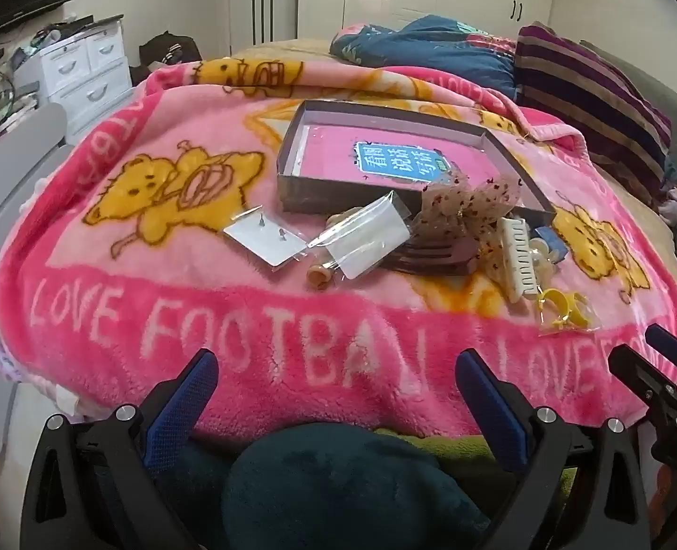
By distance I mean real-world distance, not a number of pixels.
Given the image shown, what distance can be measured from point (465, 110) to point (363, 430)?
2.015 ft

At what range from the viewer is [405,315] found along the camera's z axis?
0.686 feet

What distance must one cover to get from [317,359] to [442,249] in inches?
5.26

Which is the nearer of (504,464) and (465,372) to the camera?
(504,464)

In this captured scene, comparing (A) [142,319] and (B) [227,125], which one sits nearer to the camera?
(A) [142,319]

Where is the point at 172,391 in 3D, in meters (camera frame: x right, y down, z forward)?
(-0.053, 0.038, 0.077)

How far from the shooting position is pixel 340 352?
184 mm

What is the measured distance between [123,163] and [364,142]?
34.0 cm

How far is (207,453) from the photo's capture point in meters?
0.155

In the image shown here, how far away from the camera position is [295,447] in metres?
0.138

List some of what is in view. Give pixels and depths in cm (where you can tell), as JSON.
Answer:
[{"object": "lace bow", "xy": [468, 204]}, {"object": "shallow grey box", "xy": [317, 195], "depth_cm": 24.8}, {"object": "white comb clip", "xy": [520, 261], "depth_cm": 21.5}, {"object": "clear bag", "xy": [263, 242]}]

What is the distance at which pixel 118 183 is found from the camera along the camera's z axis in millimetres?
272

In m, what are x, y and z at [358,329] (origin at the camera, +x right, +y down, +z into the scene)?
(0.013, 0.036, 0.193)

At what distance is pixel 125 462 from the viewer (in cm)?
4.3

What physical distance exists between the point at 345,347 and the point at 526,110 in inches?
29.04

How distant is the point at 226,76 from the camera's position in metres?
0.410

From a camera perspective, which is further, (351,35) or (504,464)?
(351,35)

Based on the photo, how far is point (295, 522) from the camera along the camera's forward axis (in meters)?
0.105
